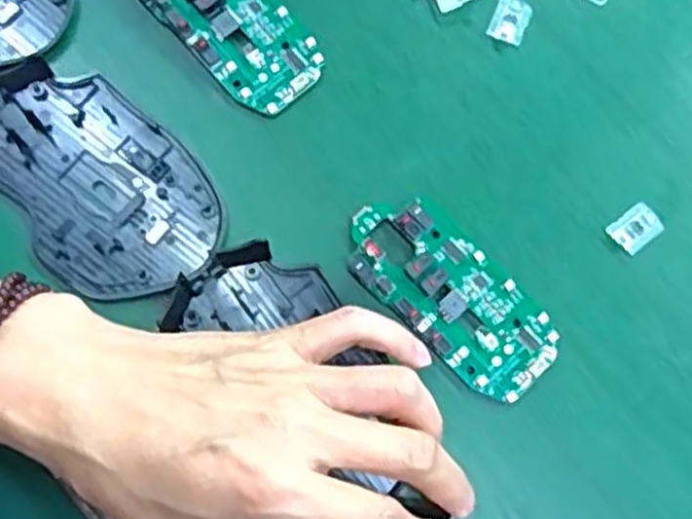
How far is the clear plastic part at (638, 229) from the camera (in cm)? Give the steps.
Opposite edges: (616, 244), (655, 213)
Actual size: about 2.2 cm
Size in pixels = sqrt((655 - 616)^2 + (244 - 213)^2) = 50 px
Focal length: about 780 px
Distance from the camera = focal length * actual size / size in pixels = 780 * 2.2 / 50 = 34.3 cm
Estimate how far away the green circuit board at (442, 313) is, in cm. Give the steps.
Opposite edges: (360, 208), (539, 378)
Actual size: about 10.2 cm
Size in pixels = sqrt((539 - 360)^2 + (378 - 208)^2) = 247 px
Distance from the camera = focal length * actual size / size in pixels = 780 * 10.2 / 247 = 32.2 cm
